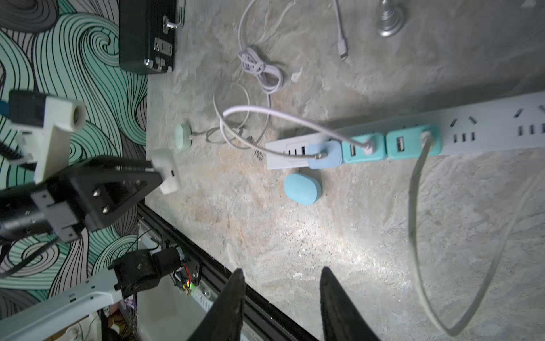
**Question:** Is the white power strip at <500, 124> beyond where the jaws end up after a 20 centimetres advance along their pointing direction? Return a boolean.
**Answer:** false

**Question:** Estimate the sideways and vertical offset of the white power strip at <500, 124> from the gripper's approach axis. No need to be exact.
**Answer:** right: 20 centimetres; up: 4 centimetres

